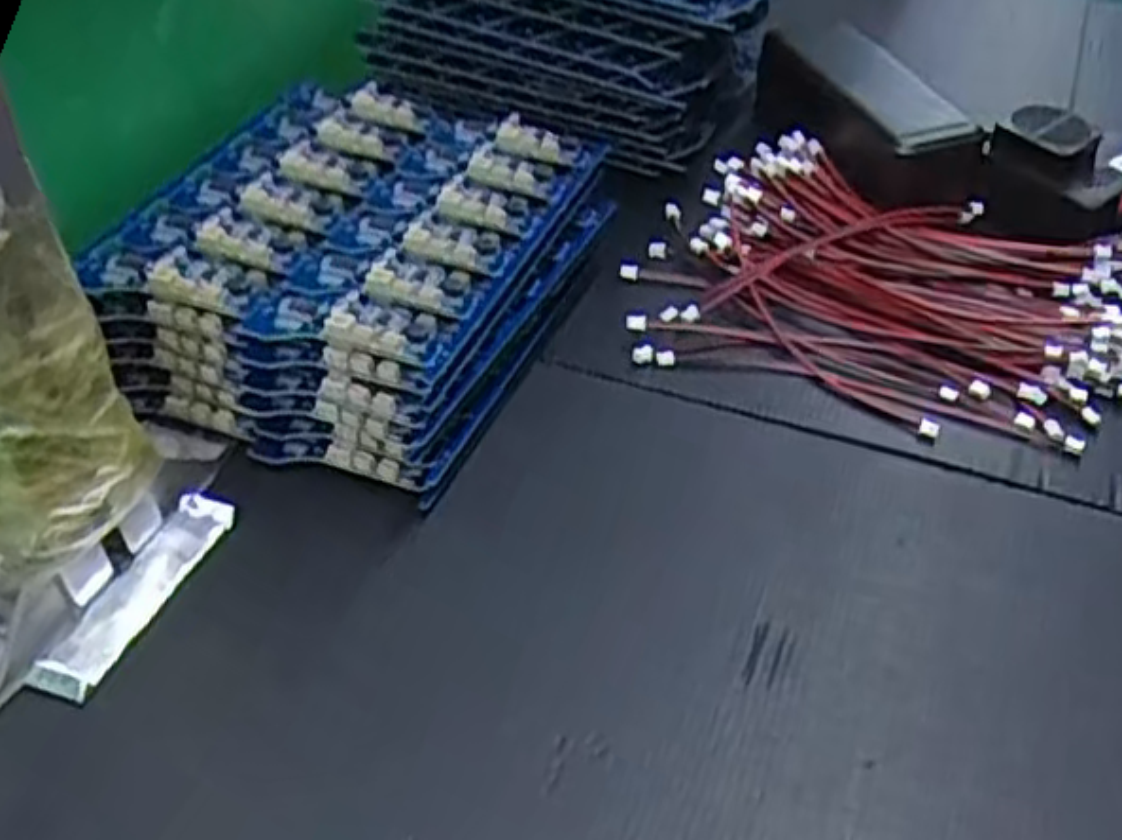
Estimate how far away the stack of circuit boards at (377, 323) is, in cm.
44.0
